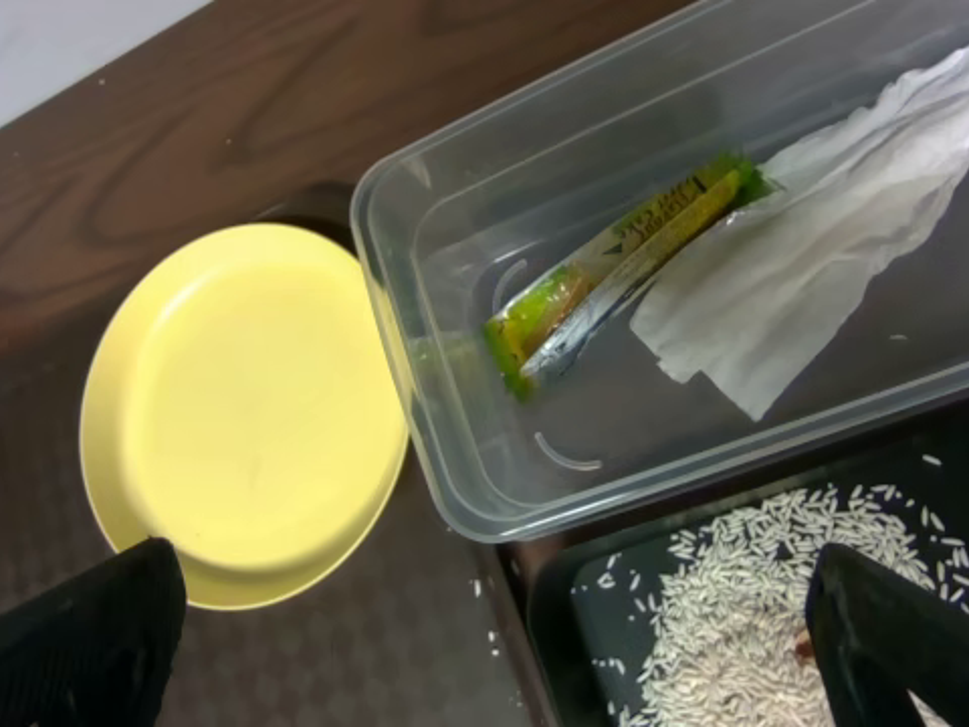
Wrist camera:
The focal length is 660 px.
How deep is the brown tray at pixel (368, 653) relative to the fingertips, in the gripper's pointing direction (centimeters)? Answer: 14.1
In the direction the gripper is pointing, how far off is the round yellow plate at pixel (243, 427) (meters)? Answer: 0.215
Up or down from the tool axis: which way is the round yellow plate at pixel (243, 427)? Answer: down
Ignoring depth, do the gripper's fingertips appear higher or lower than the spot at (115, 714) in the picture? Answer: higher
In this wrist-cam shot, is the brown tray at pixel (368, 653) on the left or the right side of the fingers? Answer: left
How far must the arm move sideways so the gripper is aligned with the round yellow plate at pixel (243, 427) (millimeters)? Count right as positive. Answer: -125
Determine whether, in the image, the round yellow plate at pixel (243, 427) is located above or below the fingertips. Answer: above
